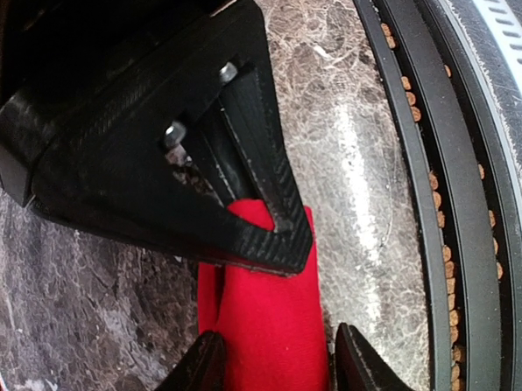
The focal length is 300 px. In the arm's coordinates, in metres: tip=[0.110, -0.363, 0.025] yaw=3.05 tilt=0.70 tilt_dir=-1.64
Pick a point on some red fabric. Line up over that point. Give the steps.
Red fabric: at (267, 317)
Where the gripper would land: (279, 338)
Offset right in the image ≈ -0.004 m
Offset up in the image ≈ 0.010 m
Image right, in the arm's axes = (cos(yaw), sin(yaw)) = (cos(3.05), sin(3.05)) = (-0.996, 0.091)
Image up, in the arm's axes = (-sin(yaw), cos(yaw)) = (-0.091, -0.996)
Move = offset right · image right + offset up · image up = -0.004 · (-0.996, 0.091) + 0.010 · (-0.091, -0.996) = (0.003, -0.010) m
Target = tip + move = (0.110, -0.363) + (0.003, -0.010) = (0.113, -0.373) m
Length of the move = √(0.003² + (-0.010)²) = 0.010 m
Lined up already (within 0.02 m)? 0.010 < 0.02, so yes
